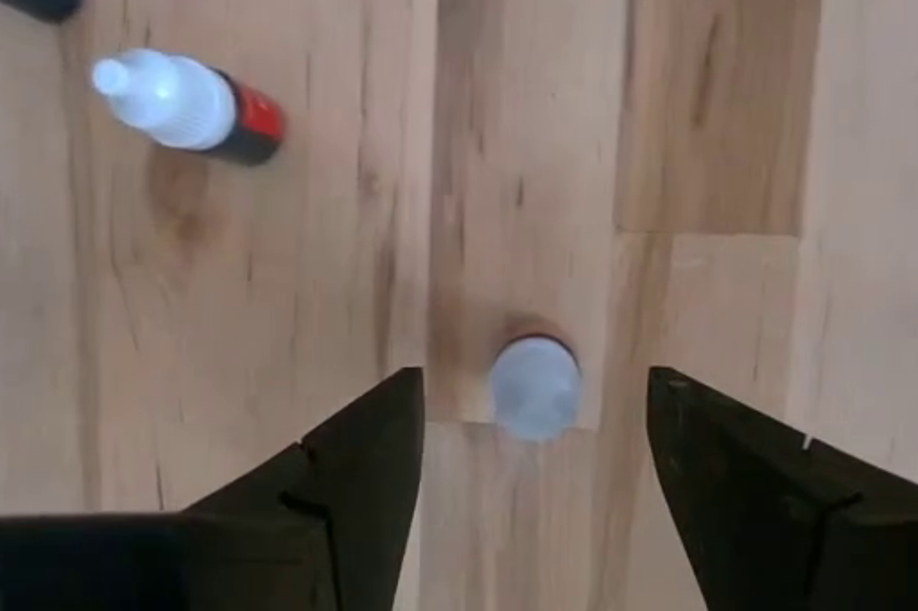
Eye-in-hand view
Does the small bottle seen at x=173, y=97 surpass 0.67 cm in width?
Yes
